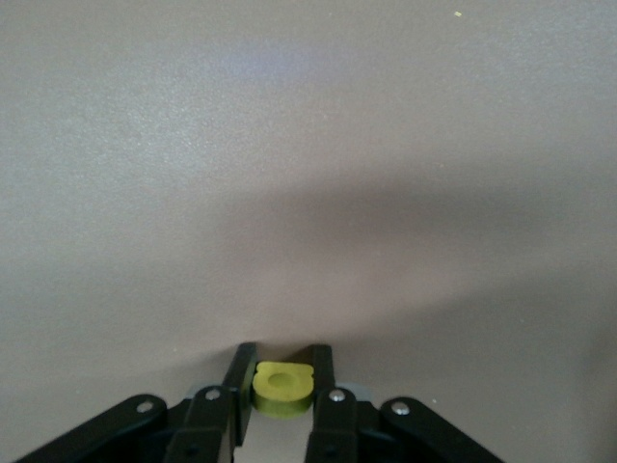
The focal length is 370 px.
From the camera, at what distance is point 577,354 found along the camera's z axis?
0.156m

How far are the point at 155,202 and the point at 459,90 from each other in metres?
0.126

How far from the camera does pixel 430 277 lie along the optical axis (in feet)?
0.499

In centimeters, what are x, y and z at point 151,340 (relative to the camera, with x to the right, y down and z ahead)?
(-6.8, 4.6, 15.9)

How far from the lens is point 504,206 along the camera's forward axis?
0.147 metres

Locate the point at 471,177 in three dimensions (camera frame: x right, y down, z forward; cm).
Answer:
(6.3, -2.2, 14.6)

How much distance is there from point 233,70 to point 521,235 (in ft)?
0.427

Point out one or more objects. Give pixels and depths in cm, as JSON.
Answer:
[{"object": "yellow rounded foam letter", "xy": [284, 389], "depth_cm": 14.1}]

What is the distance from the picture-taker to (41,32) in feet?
0.459

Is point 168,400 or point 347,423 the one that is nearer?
point 347,423

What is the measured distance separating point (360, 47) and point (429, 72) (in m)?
0.028

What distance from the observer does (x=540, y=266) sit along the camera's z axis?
0.151 meters

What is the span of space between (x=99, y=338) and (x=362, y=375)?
11.4 centimetres

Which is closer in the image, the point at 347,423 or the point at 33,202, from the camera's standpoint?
the point at 347,423

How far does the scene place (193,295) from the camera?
0.155 m

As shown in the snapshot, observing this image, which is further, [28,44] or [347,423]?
[28,44]

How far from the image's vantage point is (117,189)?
0.149 meters

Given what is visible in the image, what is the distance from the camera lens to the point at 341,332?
0.157m
